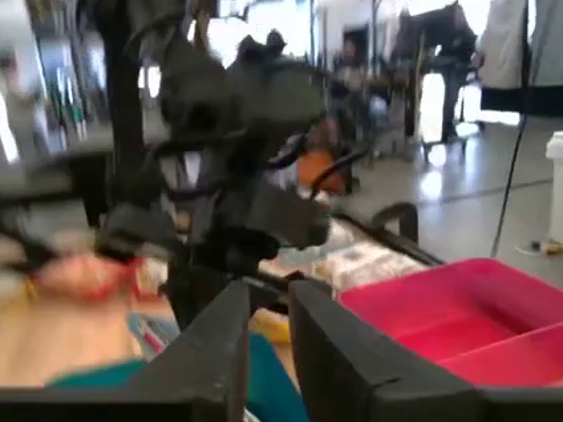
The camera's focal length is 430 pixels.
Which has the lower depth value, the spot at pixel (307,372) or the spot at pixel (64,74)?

The spot at pixel (307,372)

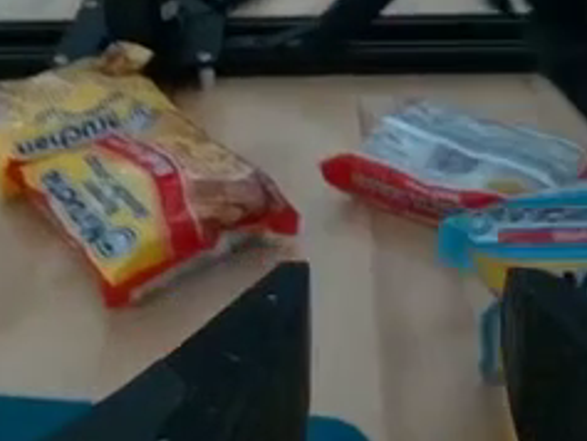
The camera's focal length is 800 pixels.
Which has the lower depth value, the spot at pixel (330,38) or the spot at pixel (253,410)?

The spot at pixel (253,410)

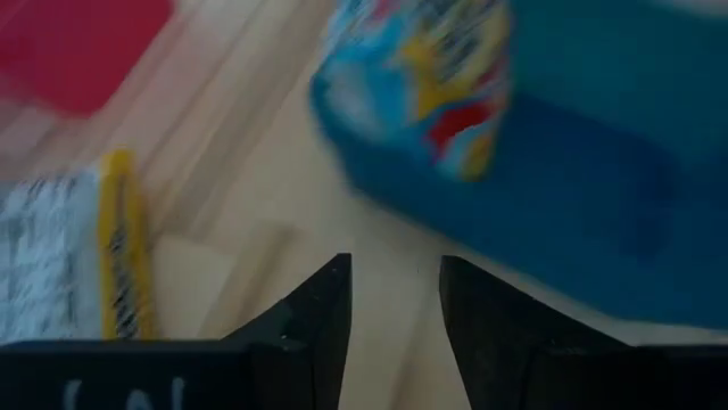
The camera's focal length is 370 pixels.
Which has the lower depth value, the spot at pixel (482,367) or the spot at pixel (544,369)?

The spot at pixel (544,369)

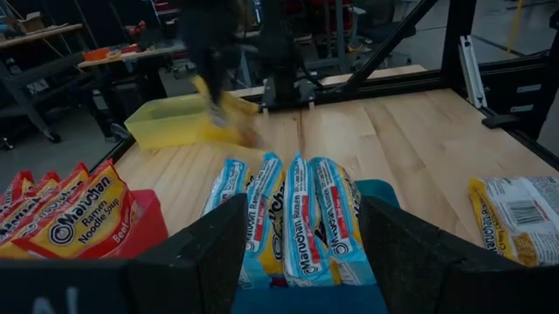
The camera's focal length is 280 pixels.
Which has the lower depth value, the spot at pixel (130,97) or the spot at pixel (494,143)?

The spot at pixel (494,143)

